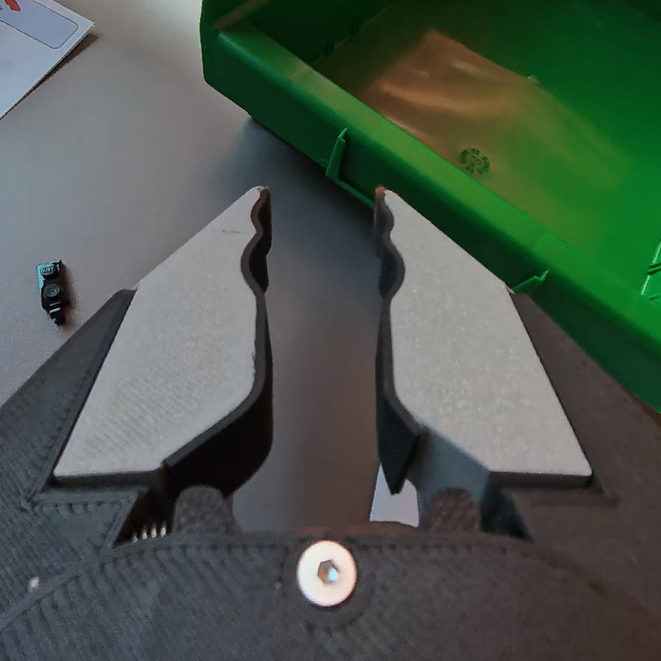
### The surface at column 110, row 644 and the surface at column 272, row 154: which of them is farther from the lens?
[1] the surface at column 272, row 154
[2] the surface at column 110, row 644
1

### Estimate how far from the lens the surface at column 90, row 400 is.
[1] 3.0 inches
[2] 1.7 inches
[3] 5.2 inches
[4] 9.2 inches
1

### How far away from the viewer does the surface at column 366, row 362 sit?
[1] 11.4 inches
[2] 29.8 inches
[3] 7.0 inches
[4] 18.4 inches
3

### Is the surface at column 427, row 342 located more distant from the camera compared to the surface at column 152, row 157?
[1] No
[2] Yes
1

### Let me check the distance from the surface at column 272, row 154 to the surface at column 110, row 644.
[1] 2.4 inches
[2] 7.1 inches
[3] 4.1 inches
2

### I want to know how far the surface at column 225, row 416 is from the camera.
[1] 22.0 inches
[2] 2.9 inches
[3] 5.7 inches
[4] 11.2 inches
2

